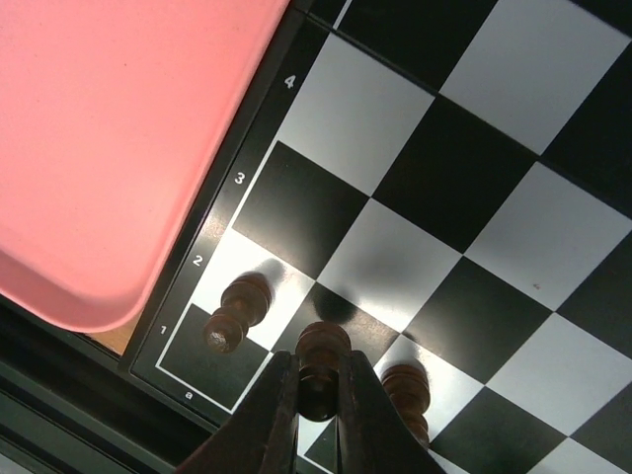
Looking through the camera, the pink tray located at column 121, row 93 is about 13 centimetres away.
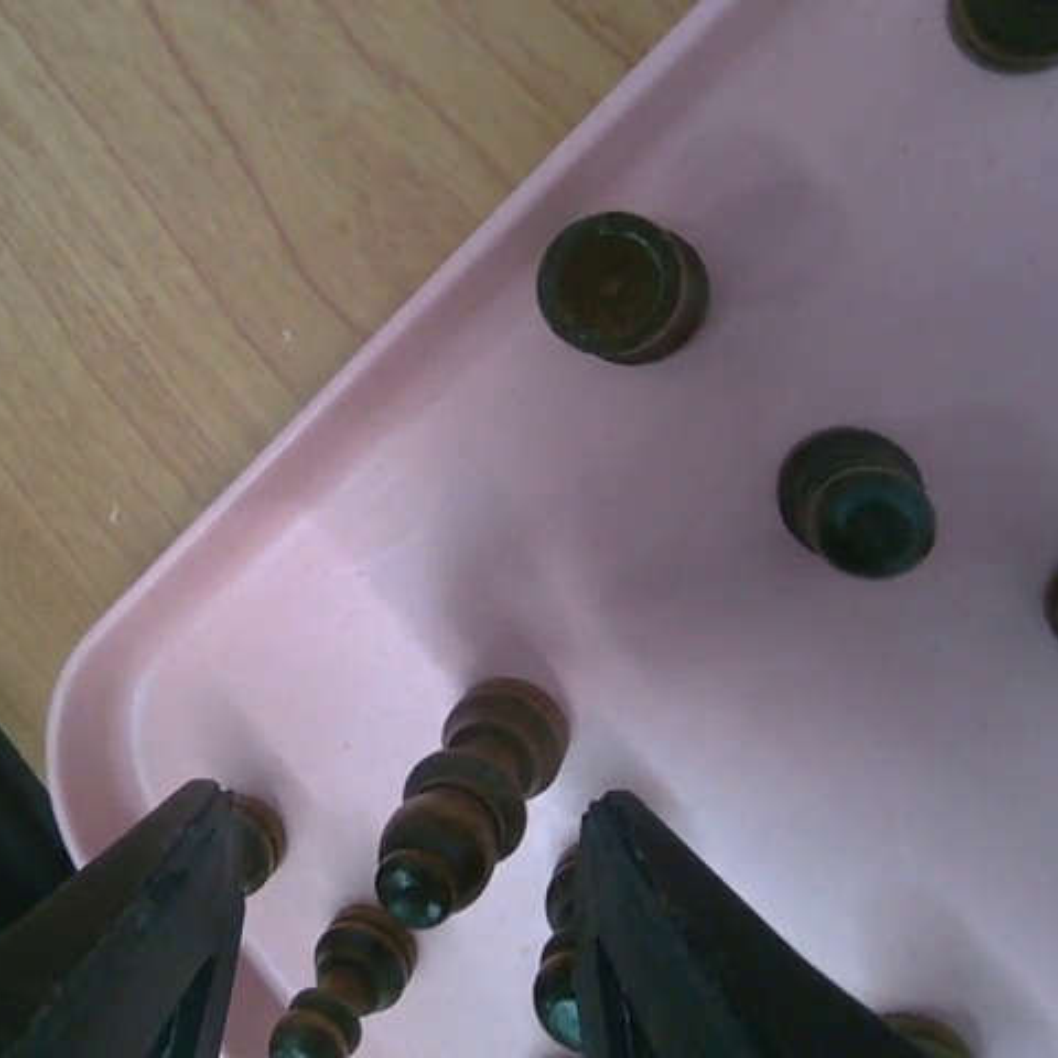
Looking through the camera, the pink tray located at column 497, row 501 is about 12 centimetres away.
